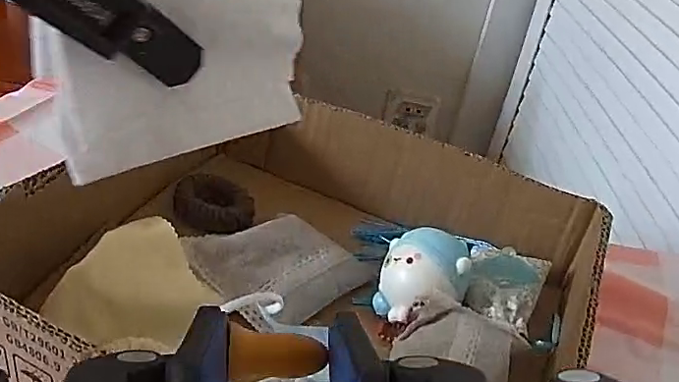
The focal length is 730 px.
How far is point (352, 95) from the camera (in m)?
1.128
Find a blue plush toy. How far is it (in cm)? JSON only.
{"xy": [418, 276], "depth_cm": 35.0}
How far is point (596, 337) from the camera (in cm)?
39.3
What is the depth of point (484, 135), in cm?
111.0
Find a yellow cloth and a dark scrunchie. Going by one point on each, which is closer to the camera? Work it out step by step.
Yellow cloth: at (128, 281), depth ~ 32.3 cm
Dark scrunchie: at (213, 202), depth ~ 42.9 cm
Depths: 32.3 < 42.9
Answer: yellow cloth
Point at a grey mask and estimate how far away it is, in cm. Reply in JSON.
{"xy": [280, 261], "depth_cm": 36.7}
